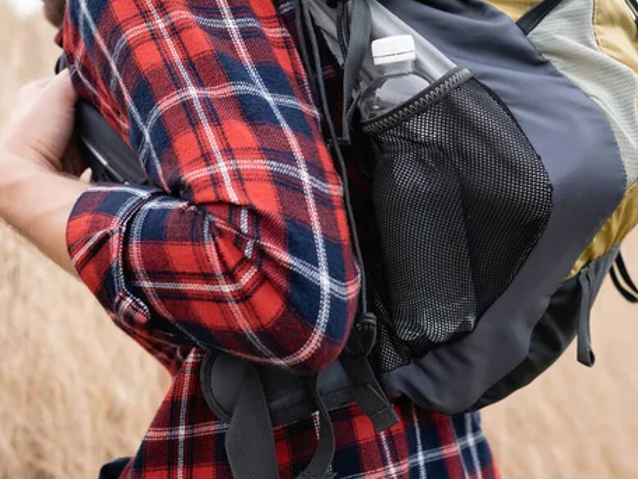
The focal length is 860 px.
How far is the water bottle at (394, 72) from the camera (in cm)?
88.8
